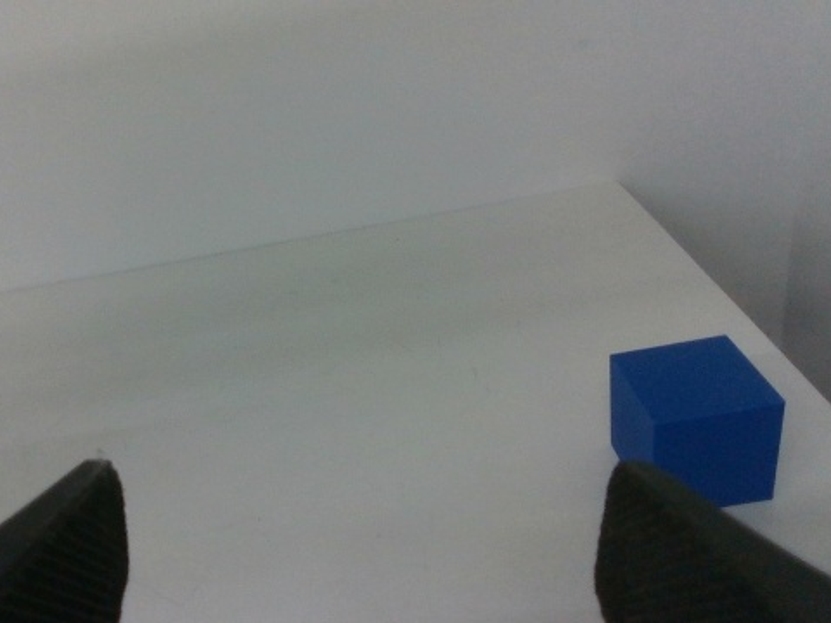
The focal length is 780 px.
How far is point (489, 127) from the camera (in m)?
0.604
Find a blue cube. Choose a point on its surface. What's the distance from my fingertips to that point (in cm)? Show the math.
Where the fingertips would meet: at (364, 518), depth: about 11.9 cm
Blue cube: at (698, 405), depth: about 29.4 cm
Ahead = object depth - fingertip depth = 29.4 - 11.9 = 17.5 cm
Right of the fingertips: about 13.4 cm
Down from the fingertips: about 0.4 cm
Distance = sqrt(ahead^2 + right^2 + down^2) = sqrt(17.5^2 + 13.4^2 + 0.4^2) = 22.0 cm
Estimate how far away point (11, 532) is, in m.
0.092
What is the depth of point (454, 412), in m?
0.411
